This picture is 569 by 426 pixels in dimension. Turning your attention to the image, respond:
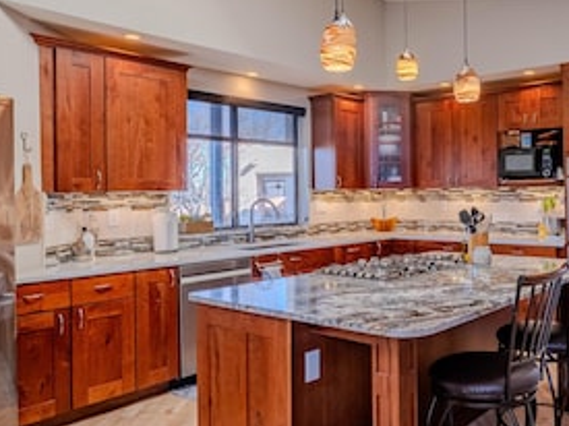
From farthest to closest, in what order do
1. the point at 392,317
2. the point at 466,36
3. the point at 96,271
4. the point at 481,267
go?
1. the point at 466,36
2. the point at 96,271
3. the point at 481,267
4. the point at 392,317

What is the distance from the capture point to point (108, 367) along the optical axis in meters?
3.99

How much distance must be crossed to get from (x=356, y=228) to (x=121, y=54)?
10.4ft

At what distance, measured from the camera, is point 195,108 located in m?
5.25

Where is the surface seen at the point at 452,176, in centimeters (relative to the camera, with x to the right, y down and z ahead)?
(172, -37, 588)

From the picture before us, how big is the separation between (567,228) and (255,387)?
3361mm

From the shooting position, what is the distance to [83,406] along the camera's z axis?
3.90m

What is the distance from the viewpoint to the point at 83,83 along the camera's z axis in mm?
4155

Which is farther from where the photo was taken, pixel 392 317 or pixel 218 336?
pixel 218 336

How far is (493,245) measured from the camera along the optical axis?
5.35 meters

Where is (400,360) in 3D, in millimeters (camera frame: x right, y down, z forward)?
(410, 513, 2052)

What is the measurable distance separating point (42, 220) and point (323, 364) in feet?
7.66

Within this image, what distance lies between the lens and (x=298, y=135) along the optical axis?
614 centimetres

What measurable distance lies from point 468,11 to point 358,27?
106 centimetres

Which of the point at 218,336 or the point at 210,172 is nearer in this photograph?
the point at 218,336

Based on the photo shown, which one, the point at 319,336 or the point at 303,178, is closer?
the point at 319,336

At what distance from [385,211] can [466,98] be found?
11.8 feet

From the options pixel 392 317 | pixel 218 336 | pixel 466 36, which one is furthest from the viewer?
pixel 466 36

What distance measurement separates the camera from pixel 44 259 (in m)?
4.18

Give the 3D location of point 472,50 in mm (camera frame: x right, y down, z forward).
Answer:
(1760, -1520, 5283)

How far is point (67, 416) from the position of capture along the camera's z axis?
3871mm

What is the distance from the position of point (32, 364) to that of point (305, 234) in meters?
2.94

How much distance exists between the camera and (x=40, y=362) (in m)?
3.72
